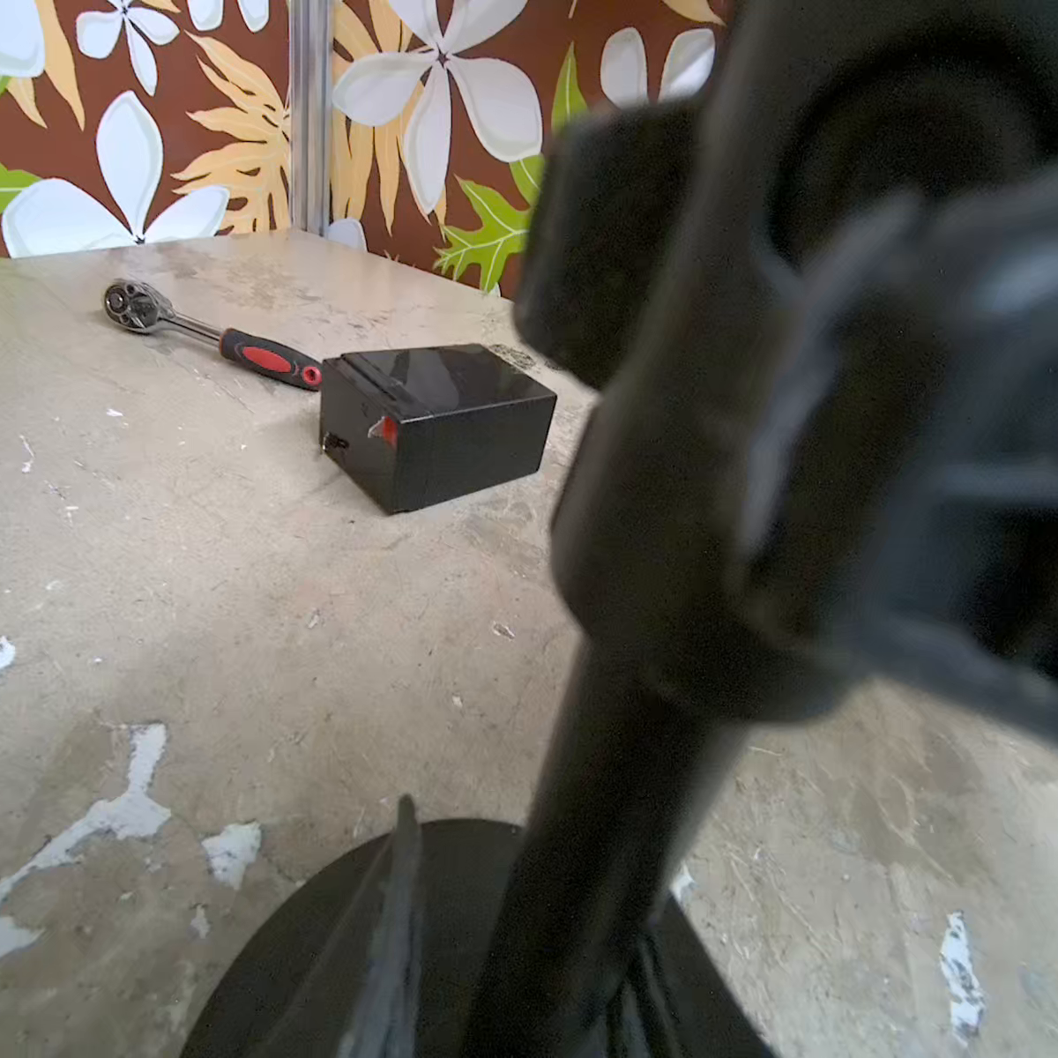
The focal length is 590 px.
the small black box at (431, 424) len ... 12 centimeters
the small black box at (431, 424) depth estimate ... 26 centimeters
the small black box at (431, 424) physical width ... 8 centimeters
